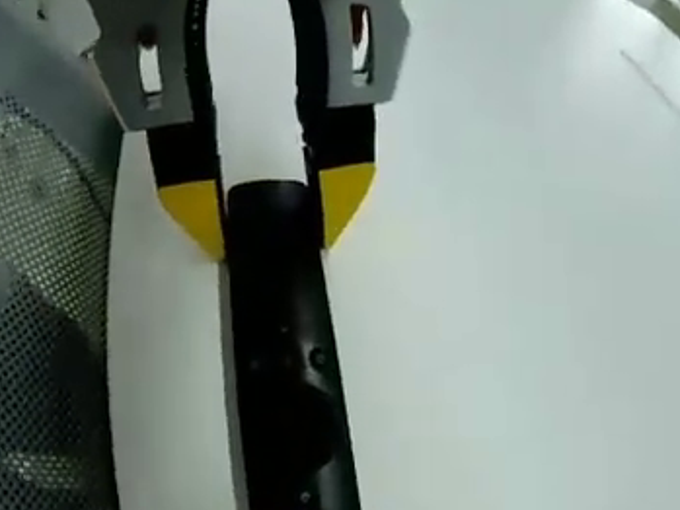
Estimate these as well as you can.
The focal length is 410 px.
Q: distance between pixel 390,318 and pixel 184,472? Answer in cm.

10.3

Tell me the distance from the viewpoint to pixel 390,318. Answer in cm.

16.9

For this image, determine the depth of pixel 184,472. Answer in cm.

12.6

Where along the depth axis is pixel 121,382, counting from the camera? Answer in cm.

14.0

